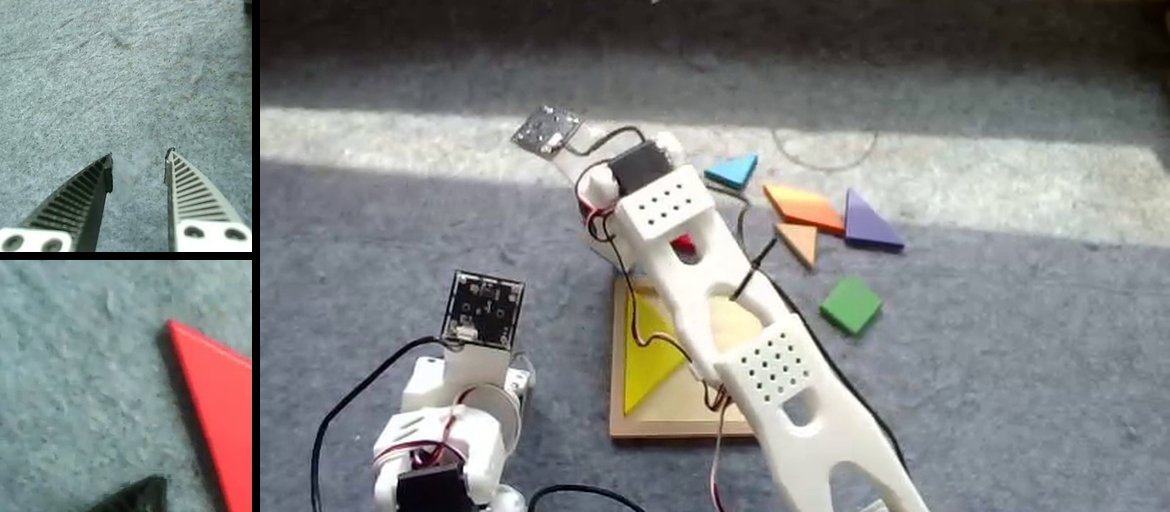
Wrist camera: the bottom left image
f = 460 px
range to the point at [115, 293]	0.108 metres
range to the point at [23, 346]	0.112 metres
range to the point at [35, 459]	0.116 metres
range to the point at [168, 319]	0.107 metres
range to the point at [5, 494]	0.118 metres
